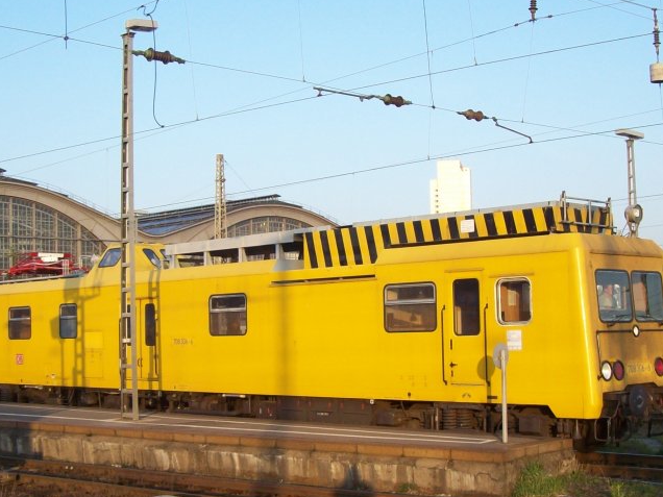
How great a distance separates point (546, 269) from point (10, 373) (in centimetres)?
1493

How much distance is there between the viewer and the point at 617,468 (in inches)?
509

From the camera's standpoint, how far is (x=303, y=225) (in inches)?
2851

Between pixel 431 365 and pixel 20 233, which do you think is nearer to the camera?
pixel 431 365

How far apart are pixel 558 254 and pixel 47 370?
13457 mm

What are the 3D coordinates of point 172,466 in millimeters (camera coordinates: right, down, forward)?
(-2506, 3439, 14686)

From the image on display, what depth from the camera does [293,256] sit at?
17320 millimetres

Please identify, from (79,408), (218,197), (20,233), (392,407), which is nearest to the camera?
(392,407)

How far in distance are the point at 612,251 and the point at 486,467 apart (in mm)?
3858

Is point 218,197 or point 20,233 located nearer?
point 218,197

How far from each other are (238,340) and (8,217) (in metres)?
52.6

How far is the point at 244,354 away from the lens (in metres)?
16.9

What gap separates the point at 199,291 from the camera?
17.9 metres

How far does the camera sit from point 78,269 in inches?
1058

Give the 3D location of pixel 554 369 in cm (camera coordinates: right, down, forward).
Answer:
(302, 164, 1250)

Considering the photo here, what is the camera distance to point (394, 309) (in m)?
14.4

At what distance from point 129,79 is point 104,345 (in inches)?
223

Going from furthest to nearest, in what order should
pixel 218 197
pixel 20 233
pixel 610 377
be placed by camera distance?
pixel 20 233
pixel 218 197
pixel 610 377

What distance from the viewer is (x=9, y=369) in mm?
22734

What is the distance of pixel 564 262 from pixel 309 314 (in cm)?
483

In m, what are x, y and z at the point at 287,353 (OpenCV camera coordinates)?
(-0.77, 1.83, 16.16)

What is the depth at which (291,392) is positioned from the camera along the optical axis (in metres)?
16.1

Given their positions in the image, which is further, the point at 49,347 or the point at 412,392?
the point at 49,347
